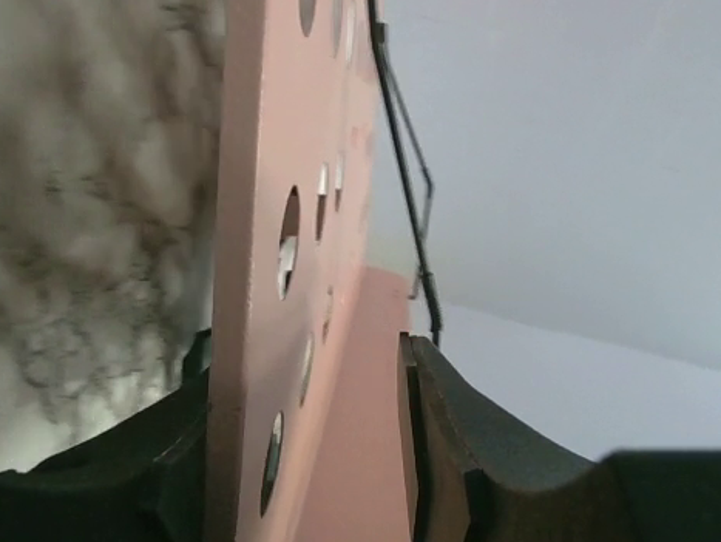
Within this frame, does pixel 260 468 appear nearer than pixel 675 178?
Yes

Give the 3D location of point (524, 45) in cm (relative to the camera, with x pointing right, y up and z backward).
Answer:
(13.4, 18.5, -49.4)

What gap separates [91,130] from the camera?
0.541ft

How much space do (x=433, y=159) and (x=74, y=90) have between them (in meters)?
0.560

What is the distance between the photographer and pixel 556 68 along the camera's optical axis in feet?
1.664

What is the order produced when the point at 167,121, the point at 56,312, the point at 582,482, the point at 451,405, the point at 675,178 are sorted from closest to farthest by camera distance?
the point at 582,482, the point at 451,405, the point at 56,312, the point at 167,121, the point at 675,178

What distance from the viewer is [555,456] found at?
75 millimetres

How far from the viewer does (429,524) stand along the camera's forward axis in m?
0.085

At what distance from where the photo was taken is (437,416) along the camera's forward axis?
0.301 feet

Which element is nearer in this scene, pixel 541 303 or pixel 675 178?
pixel 675 178

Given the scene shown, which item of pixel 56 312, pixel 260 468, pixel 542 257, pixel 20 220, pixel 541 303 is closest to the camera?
pixel 260 468

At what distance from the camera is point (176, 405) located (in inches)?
3.75

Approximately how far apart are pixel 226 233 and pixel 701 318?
3.212 ft

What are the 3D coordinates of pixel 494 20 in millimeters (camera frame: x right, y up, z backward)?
(107, 198, -477)

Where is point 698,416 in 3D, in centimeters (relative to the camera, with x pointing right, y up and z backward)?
(59.5, -25.5, -105.0)

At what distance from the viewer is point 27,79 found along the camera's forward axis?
0.135 metres

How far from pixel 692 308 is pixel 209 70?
0.851 meters

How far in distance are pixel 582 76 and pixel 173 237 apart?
1.333 feet

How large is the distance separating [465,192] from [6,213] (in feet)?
2.074

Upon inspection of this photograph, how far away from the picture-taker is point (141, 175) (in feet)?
0.653

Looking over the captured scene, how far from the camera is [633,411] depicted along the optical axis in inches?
41.50

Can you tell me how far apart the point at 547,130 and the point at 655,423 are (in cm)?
69.7
